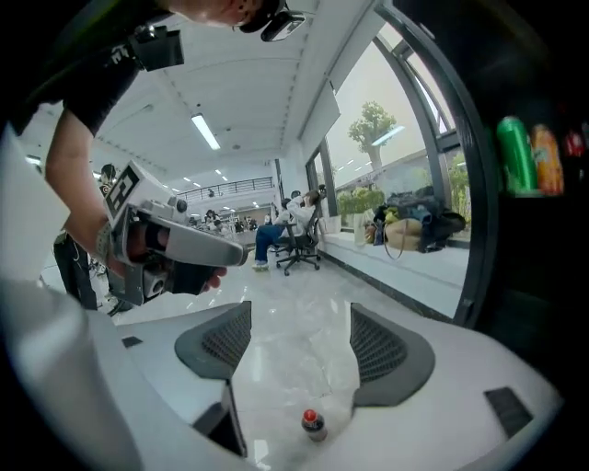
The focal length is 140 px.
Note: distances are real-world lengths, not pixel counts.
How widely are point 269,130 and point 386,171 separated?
2827 millimetres

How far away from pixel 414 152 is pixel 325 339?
1413 millimetres

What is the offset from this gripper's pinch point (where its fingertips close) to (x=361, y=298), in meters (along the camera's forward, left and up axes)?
(0.880, -0.516, -0.441)

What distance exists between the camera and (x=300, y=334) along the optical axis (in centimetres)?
73.5

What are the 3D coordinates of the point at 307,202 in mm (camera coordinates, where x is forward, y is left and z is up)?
(1673, -136, 410)

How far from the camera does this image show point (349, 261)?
1.459 m

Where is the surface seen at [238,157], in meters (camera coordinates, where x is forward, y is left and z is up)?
(3.336, 1.583, 2.144)

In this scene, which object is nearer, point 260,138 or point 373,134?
point 373,134

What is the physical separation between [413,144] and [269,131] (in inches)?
119.59

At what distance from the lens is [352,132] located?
1.348 m

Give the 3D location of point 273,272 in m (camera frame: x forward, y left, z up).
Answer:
(1.888, 0.321, -0.513)

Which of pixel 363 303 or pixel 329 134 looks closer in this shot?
pixel 363 303

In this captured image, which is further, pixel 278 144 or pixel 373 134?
pixel 278 144

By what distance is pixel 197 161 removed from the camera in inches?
121.27

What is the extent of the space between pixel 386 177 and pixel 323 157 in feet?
4.043

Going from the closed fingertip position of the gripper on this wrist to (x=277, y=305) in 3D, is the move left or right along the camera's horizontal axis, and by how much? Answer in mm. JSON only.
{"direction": "left", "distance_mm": 154}

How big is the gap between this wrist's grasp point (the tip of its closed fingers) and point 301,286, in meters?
1.348

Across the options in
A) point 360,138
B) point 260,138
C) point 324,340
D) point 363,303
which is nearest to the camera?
point 324,340

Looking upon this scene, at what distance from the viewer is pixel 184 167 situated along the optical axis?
3.164 meters

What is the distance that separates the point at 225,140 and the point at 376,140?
10.398 ft

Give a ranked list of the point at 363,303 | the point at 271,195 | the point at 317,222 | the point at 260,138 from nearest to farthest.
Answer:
the point at 363,303
the point at 317,222
the point at 260,138
the point at 271,195

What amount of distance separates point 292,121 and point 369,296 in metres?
3.198

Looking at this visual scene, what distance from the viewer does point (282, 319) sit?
0.893 m

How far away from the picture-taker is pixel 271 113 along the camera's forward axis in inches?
85.84

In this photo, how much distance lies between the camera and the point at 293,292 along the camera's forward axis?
4.145 ft

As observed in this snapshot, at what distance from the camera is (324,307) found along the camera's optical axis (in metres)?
0.965

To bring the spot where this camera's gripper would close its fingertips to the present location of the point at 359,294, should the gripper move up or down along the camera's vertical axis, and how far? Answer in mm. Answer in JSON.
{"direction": "down", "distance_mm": 434}
